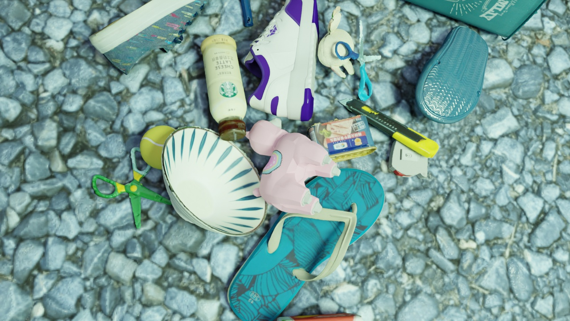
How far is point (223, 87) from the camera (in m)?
0.600
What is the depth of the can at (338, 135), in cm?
63.9
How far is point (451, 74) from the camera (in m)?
0.648
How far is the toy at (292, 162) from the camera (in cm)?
59.3
